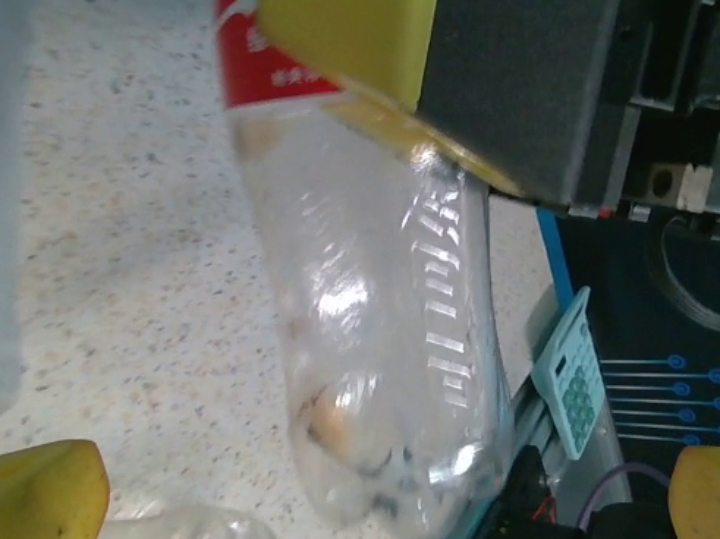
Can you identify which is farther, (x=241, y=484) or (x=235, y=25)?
(x=241, y=484)

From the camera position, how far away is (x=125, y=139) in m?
0.244

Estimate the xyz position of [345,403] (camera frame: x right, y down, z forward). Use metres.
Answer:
(-0.003, 0.030, 0.130)

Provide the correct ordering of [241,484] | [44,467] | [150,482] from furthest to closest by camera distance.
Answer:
[241,484] > [150,482] > [44,467]

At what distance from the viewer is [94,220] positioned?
0.231 m

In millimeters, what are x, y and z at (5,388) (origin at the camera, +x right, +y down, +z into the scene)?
(-93, 31, 151)

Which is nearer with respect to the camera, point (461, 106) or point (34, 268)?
point (461, 106)

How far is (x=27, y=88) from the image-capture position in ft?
0.707

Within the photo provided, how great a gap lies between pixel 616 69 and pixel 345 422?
0.093 metres

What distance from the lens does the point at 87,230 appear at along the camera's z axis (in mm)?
229

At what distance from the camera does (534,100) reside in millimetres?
97

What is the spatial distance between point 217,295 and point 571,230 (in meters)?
0.476

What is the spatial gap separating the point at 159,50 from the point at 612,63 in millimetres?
216

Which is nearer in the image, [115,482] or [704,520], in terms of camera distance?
[704,520]

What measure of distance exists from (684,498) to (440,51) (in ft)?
0.269

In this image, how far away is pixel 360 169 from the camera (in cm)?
11.8

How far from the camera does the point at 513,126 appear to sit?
98 millimetres

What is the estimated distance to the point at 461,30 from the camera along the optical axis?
9.3cm

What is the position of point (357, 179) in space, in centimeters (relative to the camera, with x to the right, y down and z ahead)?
(-0.1, -1.9, 11.9)

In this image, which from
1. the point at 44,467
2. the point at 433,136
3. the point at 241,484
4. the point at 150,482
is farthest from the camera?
the point at 241,484

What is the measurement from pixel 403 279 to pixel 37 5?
0.196m

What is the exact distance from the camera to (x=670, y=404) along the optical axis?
65.5cm

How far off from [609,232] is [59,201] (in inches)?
21.68
